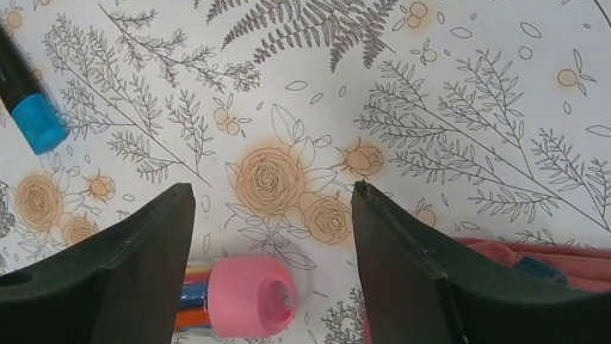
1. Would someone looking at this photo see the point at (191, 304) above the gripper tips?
no
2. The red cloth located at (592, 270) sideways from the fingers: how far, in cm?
14.5 cm to the right
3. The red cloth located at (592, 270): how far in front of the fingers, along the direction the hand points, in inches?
0.3 in
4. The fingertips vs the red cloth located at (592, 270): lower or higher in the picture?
higher
